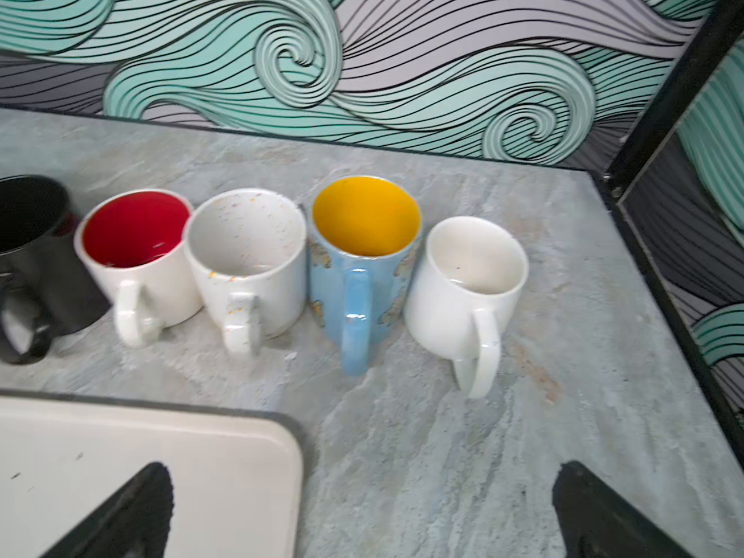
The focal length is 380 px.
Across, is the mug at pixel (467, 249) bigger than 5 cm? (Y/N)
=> Y
